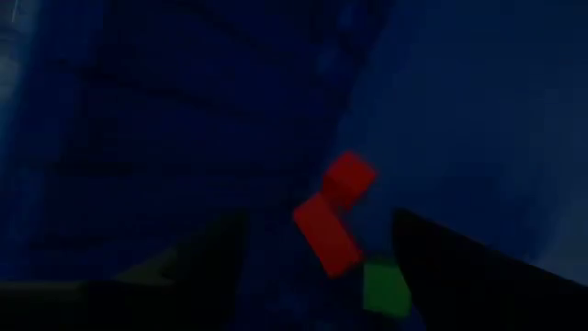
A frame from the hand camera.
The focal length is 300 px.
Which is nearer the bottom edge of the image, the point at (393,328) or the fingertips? The point at (393,328)
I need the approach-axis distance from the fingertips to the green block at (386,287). 5.9 centimetres
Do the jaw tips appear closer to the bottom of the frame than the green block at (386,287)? No
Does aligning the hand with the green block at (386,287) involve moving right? Yes
